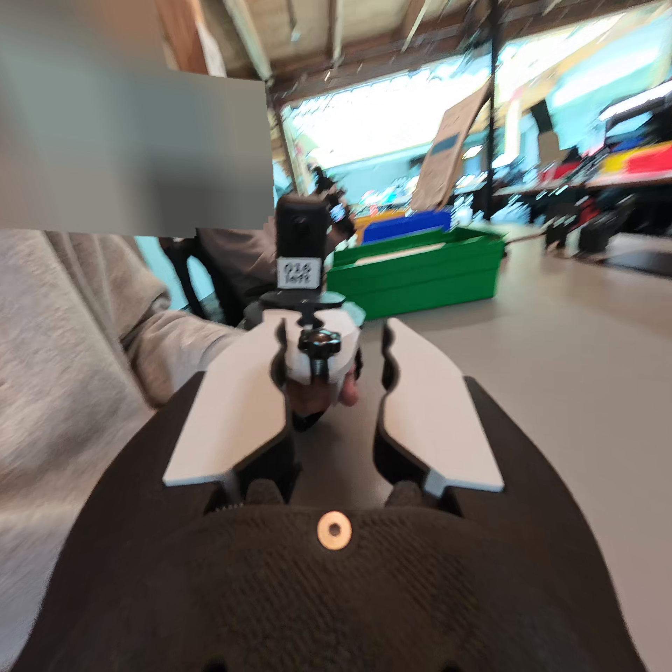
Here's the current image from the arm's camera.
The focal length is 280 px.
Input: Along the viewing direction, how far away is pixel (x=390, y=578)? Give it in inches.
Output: 1.8
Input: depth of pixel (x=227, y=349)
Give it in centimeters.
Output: 10.3
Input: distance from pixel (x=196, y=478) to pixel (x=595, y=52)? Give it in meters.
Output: 7.844
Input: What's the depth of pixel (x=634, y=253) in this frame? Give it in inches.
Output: 20.2
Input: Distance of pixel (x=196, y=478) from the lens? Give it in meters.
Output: 0.062
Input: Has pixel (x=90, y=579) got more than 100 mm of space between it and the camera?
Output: No
